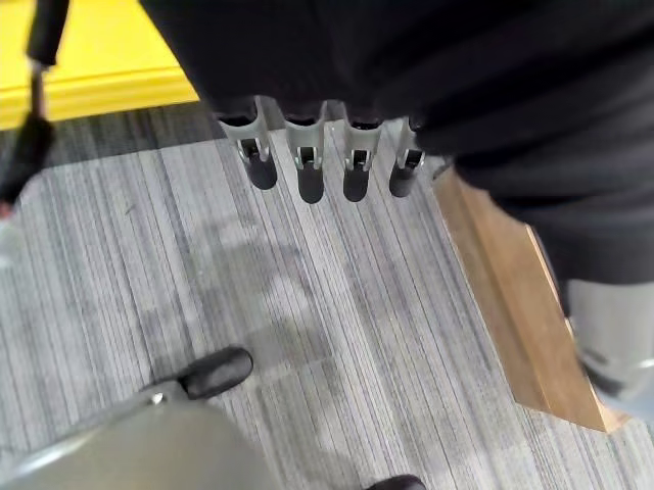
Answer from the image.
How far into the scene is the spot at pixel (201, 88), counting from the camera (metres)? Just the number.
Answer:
0.085
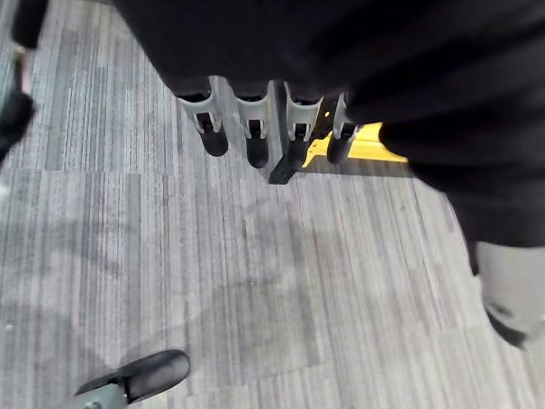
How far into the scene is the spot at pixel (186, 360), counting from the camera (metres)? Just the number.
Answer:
0.527
